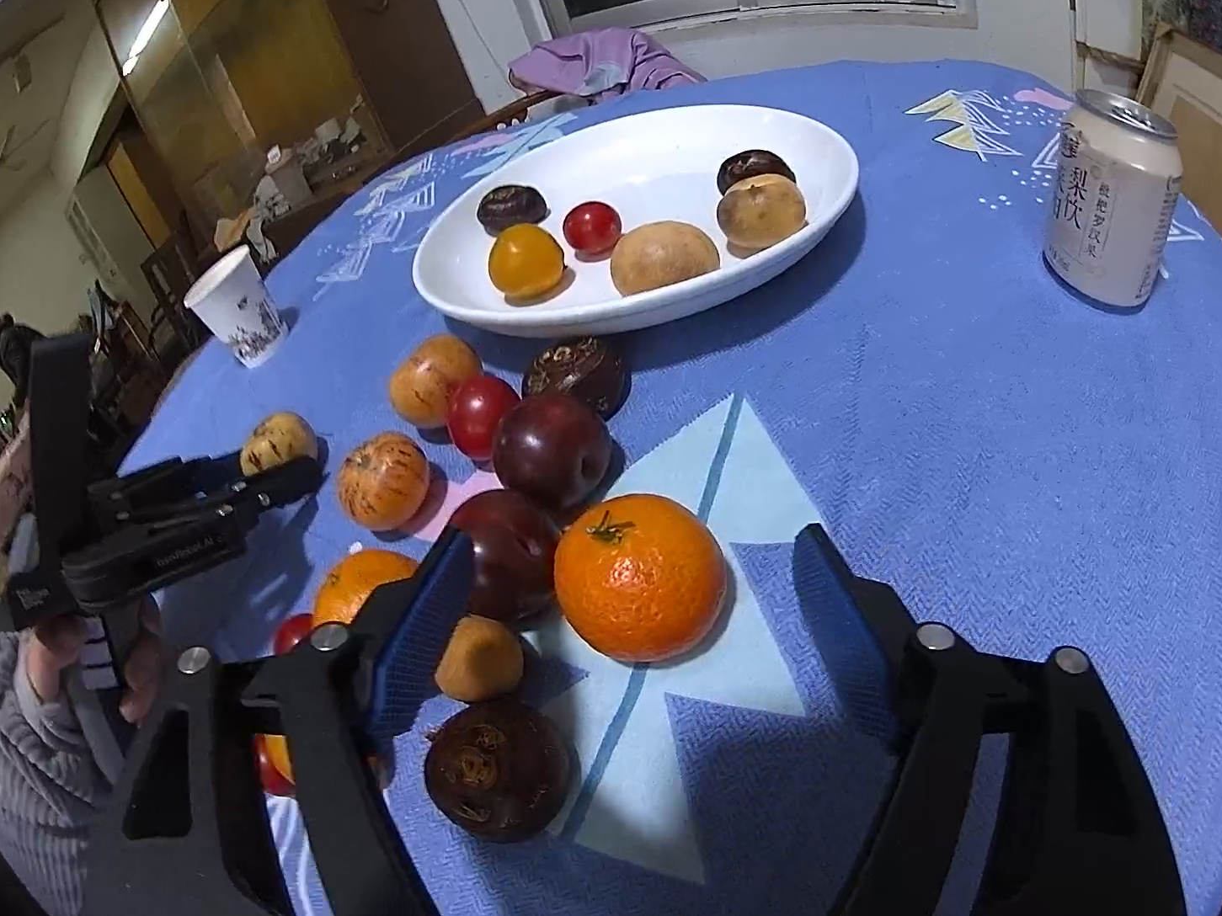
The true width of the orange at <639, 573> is 1.7 inches.
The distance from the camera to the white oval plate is 13.8 inches.
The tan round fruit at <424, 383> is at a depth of 7.8 inches.
